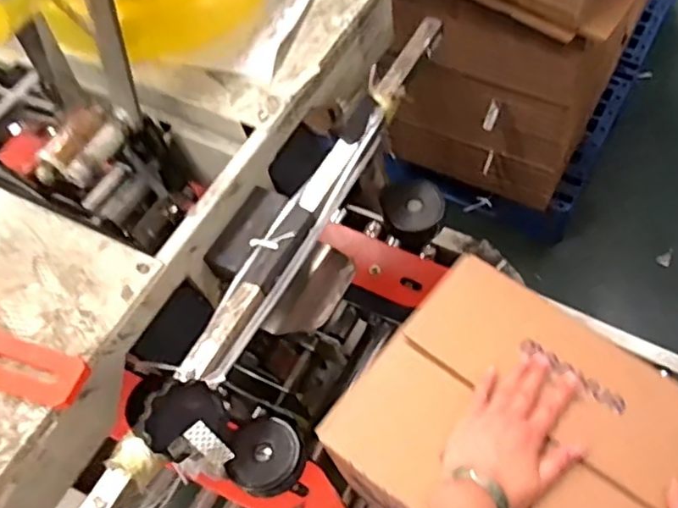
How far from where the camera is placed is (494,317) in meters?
0.62

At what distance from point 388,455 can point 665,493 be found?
268mm

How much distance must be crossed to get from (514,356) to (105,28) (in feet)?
1.50

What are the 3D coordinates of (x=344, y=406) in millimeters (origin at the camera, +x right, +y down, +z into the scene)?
(7, 157, 598)

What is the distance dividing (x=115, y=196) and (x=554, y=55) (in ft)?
2.78

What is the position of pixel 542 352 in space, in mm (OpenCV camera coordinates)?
(215, 103, 592)

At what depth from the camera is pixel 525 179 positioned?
1.46 metres

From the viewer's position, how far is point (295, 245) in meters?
0.60

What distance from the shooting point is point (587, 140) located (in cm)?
161.5

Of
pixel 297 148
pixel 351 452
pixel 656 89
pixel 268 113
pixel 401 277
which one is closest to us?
pixel 351 452

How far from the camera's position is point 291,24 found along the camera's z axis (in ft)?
2.26

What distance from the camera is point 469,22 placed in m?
1.20

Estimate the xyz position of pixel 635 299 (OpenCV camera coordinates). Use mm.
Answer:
(840, 125, 1576)

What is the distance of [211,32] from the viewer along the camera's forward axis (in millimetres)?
690

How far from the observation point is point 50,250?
22.62 inches

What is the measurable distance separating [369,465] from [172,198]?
37.5 centimetres

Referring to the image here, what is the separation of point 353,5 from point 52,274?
1.350ft

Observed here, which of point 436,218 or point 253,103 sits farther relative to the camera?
point 436,218

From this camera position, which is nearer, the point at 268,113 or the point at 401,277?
the point at 268,113

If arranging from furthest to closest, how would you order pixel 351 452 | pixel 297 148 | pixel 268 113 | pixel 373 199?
pixel 373 199
pixel 297 148
pixel 268 113
pixel 351 452

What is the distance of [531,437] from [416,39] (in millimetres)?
483

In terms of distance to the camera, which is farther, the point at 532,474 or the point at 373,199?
the point at 373,199

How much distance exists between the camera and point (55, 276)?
1.834 ft
